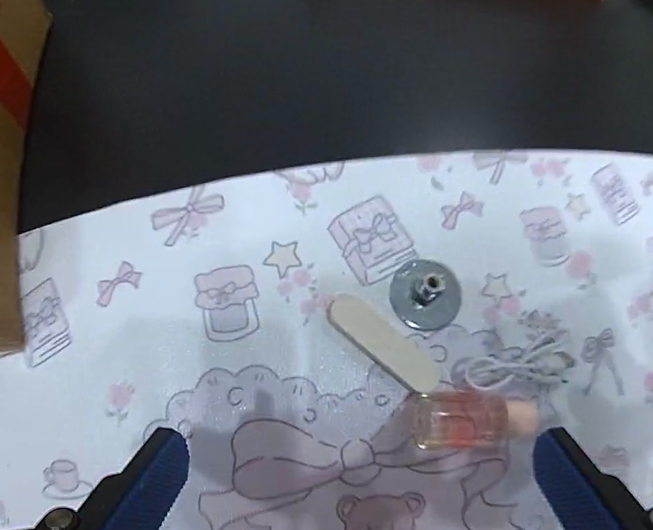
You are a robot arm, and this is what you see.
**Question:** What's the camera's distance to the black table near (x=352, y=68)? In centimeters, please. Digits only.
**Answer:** 25.6

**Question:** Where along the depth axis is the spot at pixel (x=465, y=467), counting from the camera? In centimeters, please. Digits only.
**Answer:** 18.6

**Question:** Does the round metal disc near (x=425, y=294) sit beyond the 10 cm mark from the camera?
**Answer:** yes

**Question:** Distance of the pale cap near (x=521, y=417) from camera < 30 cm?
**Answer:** yes

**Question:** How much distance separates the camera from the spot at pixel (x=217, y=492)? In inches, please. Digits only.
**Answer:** 6.9

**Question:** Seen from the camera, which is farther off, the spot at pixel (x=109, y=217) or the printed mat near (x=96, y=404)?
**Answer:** spot at pixel (x=109, y=217)

